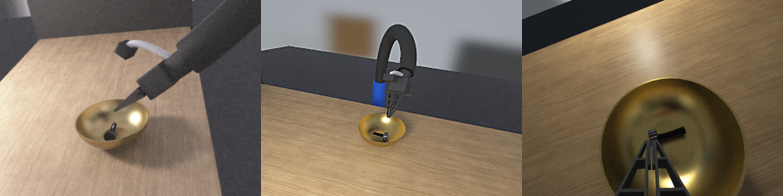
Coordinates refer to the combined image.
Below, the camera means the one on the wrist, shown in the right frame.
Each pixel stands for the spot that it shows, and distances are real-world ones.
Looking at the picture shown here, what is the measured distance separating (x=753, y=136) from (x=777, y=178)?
0.053 metres

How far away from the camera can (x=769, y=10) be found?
321 millimetres

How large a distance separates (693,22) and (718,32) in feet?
0.263

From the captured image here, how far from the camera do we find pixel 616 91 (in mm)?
282

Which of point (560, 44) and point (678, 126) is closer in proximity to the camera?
point (678, 126)

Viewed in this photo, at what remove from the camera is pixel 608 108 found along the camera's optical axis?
263 mm

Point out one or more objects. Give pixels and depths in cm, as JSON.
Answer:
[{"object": "bowl", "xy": [690, 153], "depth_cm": 18.6}, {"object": "bolt", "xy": [665, 135], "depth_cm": 18.9}]

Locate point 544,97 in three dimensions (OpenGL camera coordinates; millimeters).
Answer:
(-273, 3, -320)

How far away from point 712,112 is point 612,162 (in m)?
0.154

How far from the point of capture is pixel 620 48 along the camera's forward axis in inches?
14.32

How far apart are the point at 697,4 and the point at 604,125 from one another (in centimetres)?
45.6

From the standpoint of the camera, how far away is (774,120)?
0.627 ft

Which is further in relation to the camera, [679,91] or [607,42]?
[607,42]

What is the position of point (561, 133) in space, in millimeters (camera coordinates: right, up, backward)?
(-180, -71, -253)

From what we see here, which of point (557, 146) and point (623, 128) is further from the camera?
point (557, 146)

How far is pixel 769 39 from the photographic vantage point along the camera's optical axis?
0.896ft

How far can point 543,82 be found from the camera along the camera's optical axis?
1.150 feet

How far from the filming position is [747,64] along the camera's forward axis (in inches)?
9.88
